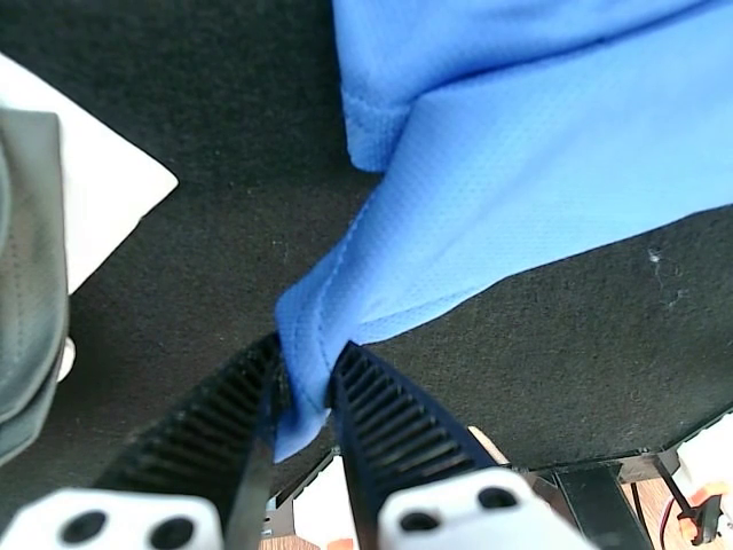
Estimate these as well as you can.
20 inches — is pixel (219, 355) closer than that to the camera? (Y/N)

Y.

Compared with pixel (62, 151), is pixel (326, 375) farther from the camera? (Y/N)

N.

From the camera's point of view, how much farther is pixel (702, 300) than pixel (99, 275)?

About 2.6 inches.

